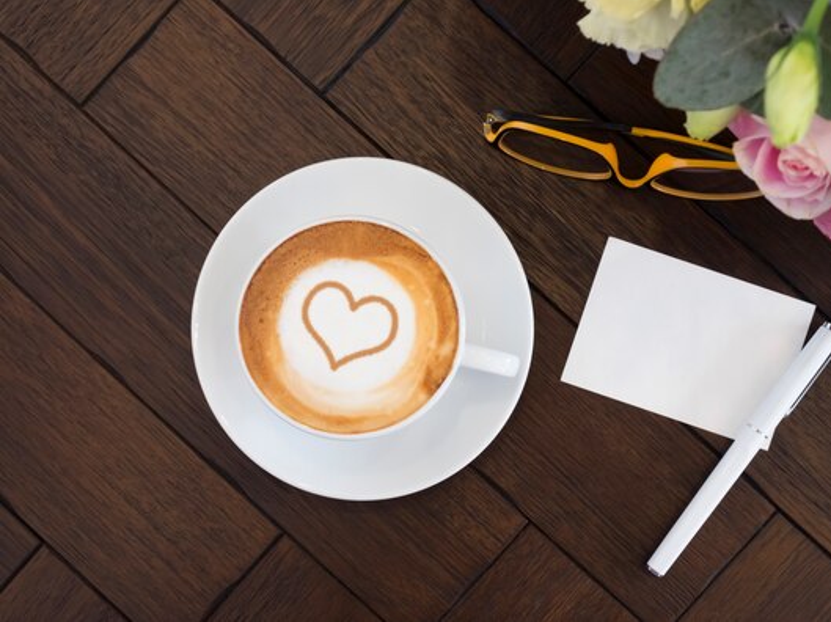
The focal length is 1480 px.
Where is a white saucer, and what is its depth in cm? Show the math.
Pixel: (481, 307)
Edges: (343, 498), (393, 162)
Size in the image = √((393 − 343)² + (498 − 162)²) = 340 px
Real size ≈ 15.0 cm
Distance from the camera = focal length × real size / size in the image = 1480 × 15.0 / 340 = 65.3 cm
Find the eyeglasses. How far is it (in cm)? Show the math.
Pixel: (602, 154)
Edges: (483, 126), (759, 192)
Size in the image = √((759 − 483)² + (192 − 126)²) = 284 px
Real size ≈ 13.2 cm
Distance from the camera = focal length × real size / size in the image = 1480 × 13.2 / 284 = 68.8 cm
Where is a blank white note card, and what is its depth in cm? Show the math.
Pixel: (682, 340)
Edges: (582, 321), (792, 358)
Size in the image = √((792 − 582)² + (358 − 321)²) = 213 px
Real size ≈ 10.1 cm
Distance from the camera = focal length × real size / size in the image = 1480 × 10.1 / 213 = 70.2 cm
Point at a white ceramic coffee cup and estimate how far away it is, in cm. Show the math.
Pixel: (462, 351)
Edges: (236, 310), (519, 363)
Size in the image = √((519 − 236)² + (363 − 310)²) = 288 px
Real size ≈ 12.1 cm
Distance from the camera = focal length × real size / size in the image = 1480 × 12.1 / 288 = 62.2 cm
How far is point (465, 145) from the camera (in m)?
0.687
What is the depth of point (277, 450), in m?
0.658
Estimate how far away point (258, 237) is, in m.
0.643
